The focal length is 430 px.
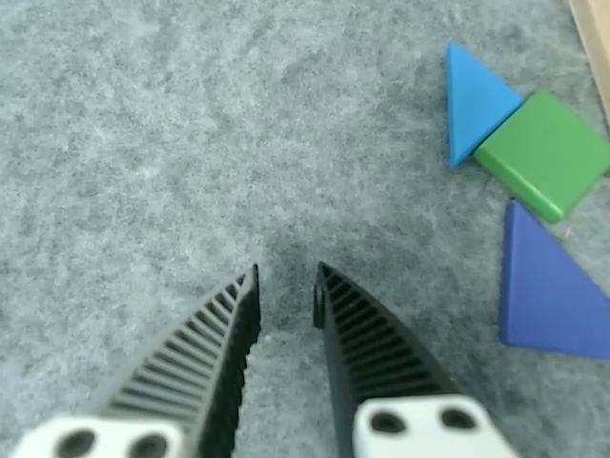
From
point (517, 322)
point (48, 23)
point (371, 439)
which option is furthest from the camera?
point (48, 23)

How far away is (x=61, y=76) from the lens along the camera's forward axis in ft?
0.577

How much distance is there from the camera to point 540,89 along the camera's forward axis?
0.495ft

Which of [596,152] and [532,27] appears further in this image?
[532,27]

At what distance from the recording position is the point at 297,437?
0.464ft

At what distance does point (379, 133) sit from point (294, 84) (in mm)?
39

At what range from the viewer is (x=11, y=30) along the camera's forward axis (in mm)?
182

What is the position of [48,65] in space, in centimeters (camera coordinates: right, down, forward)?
(-10.5, -6.7, 17.7)

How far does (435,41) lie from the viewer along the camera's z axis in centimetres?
16.7

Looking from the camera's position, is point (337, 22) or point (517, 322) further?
point (337, 22)

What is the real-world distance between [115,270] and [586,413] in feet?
0.545

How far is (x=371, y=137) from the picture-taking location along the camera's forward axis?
0.161m

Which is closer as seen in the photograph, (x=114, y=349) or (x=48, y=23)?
(x=114, y=349)

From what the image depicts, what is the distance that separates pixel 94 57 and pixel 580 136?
18.5 centimetres

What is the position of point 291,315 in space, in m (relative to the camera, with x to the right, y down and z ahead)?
(-0.004, 0.030, 0.150)

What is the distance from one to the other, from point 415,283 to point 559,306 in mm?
44

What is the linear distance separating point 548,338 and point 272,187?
0.341 feet

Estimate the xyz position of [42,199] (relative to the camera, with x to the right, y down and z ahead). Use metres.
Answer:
(-0.100, -0.011, 0.166)

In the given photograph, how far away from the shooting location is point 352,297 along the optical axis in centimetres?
11.9

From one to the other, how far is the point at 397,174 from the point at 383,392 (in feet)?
0.299

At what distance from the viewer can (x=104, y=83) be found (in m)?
0.174

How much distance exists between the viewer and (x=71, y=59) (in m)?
0.177

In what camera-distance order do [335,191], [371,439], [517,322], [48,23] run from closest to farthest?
[371,439] → [517,322] → [335,191] → [48,23]
